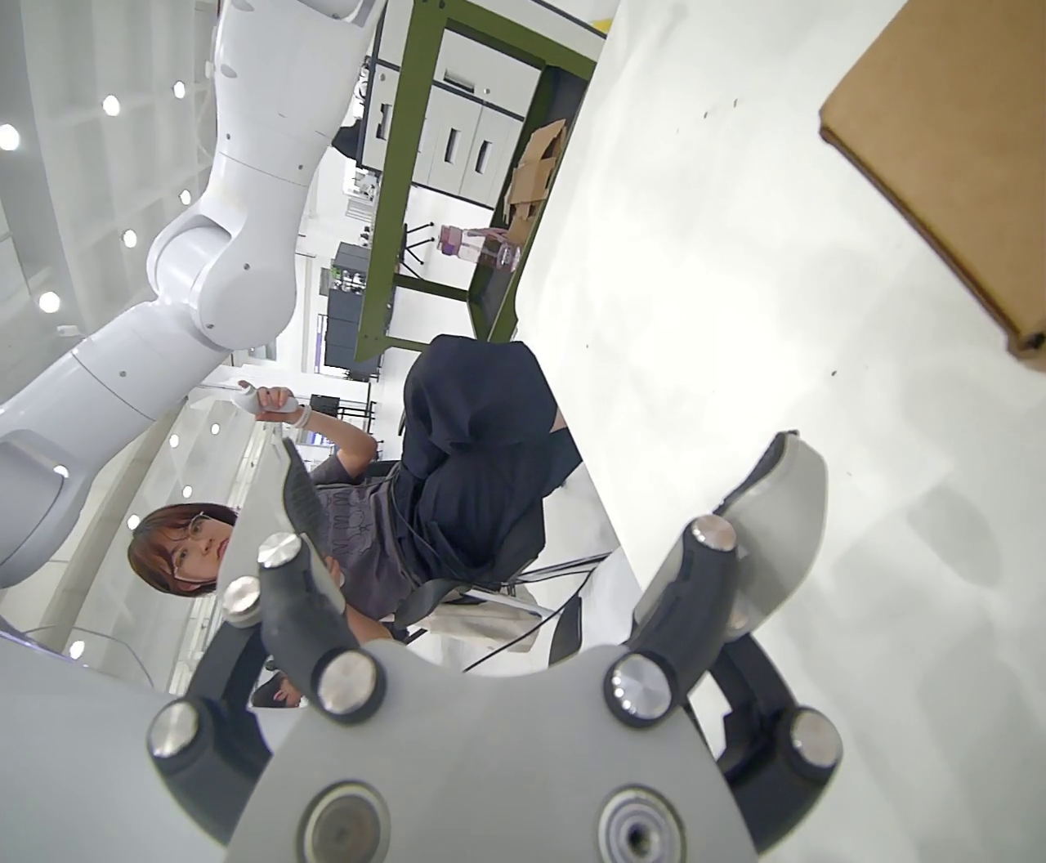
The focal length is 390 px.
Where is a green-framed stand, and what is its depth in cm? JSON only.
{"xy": [397, 172], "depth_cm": 63.1}
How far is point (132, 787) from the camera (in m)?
0.203
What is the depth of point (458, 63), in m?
1.292
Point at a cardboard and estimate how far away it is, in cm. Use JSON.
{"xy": [532, 178], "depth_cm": 79.9}
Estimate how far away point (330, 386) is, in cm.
546.8
